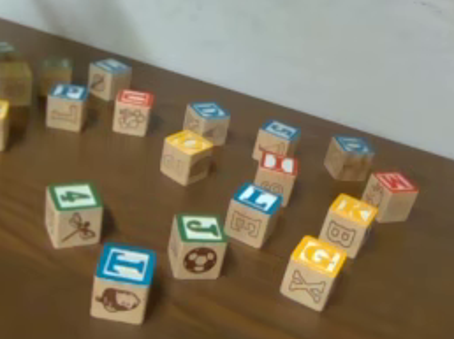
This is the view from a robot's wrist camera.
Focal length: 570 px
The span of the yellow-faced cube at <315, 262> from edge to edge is 2.9 cm.
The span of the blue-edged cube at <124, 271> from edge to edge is 2.9 cm.
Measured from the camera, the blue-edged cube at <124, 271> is 31.5 cm away.
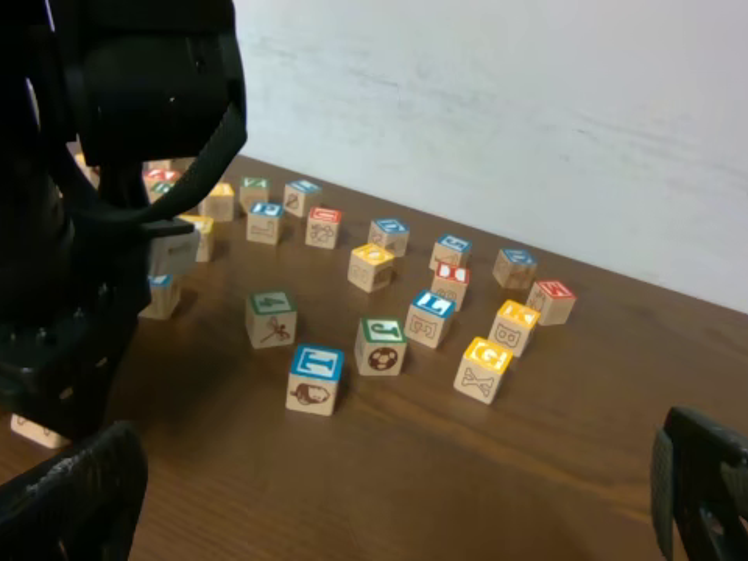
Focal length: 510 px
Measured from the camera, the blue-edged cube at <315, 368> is 31.5 cm away.
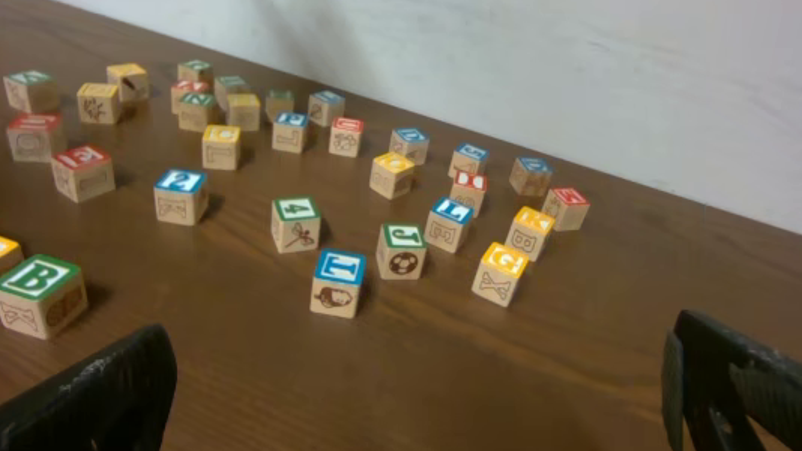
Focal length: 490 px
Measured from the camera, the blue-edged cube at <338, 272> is 31.5 cm away.
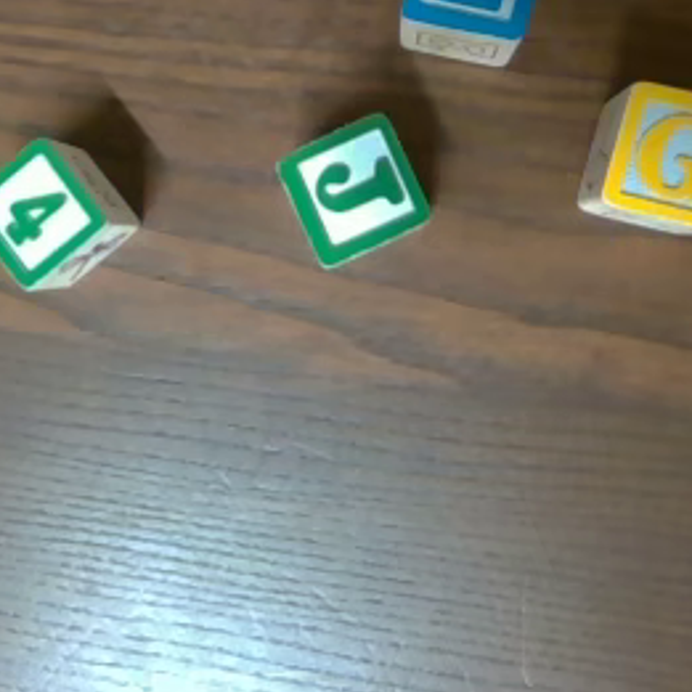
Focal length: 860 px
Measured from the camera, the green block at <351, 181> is 21.6 cm away.
